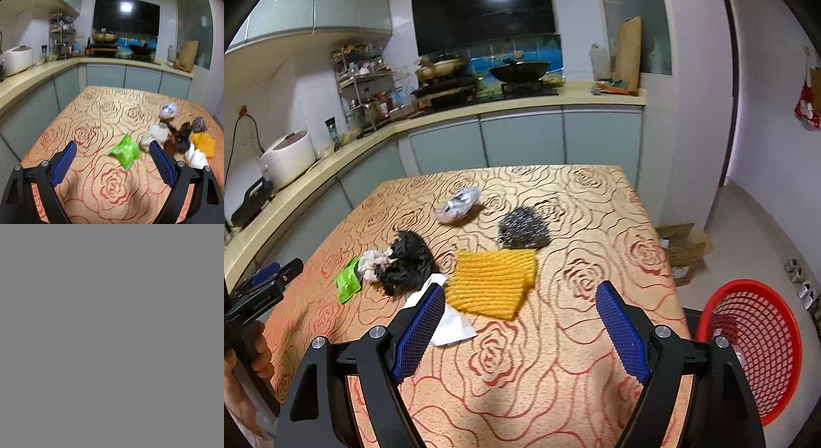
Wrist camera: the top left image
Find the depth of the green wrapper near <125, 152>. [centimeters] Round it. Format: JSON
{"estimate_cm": 19}
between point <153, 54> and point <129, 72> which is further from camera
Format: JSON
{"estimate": "point <153, 54>"}
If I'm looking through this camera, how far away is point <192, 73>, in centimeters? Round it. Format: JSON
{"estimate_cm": 86}
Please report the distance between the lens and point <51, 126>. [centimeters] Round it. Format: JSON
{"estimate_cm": 26}
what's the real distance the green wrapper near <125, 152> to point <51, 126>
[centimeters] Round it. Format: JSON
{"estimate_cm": 21}
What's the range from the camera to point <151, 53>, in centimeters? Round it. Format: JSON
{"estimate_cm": 103}
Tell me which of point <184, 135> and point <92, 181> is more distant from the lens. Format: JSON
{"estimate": "point <184, 135>"}
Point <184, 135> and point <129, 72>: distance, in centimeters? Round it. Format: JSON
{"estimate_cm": 85}
